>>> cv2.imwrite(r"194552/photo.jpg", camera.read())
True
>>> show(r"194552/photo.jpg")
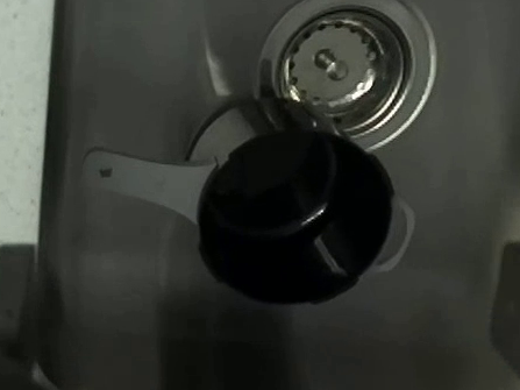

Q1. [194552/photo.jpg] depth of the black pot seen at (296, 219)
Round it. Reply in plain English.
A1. The distance from the camera to the black pot seen at (296, 219) is 0.53 meters.

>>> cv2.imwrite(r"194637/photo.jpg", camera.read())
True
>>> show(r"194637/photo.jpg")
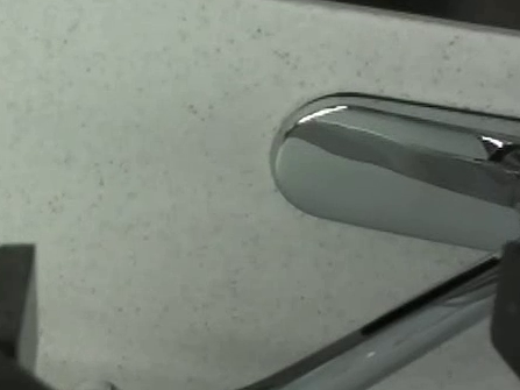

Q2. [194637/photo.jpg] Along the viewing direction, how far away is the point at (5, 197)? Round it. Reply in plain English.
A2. The camera is separated from the point at (5, 197) by 0.38 meters.

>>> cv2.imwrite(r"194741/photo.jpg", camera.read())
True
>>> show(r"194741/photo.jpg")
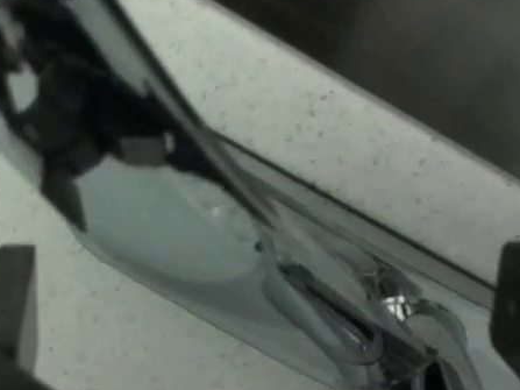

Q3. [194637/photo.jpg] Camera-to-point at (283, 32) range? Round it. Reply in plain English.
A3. The point at (283, 32) sits 0.35 meters from the camera.

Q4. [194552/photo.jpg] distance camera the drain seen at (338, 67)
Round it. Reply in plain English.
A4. From the lens, the drain seen at (338, 67) is about 0.58 meters away.

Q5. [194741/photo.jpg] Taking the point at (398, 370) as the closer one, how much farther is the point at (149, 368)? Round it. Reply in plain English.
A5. Depth-wise, the point at (149, 368) exceeds the point at (398, 370) by 0.06 meters.

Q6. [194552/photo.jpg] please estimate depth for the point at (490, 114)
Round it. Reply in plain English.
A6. Looking through the camera, the point at (490, 114) is about 0.60 meters away.

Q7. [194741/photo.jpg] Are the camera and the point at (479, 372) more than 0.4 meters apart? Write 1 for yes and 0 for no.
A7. 0

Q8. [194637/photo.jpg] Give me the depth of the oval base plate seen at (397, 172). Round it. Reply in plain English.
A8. The camera is separated from the oval base plate seen at (397, 172) by 0.38 meters.

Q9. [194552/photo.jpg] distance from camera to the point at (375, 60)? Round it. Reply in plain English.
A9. The depth of the point at (375, 60) is 0.58 meters.

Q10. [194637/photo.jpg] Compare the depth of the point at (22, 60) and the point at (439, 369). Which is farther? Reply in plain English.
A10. From the camera's viewpoint, the farther of the point at (22, 60) and the point at (439, 369) is the point at (439, 369).

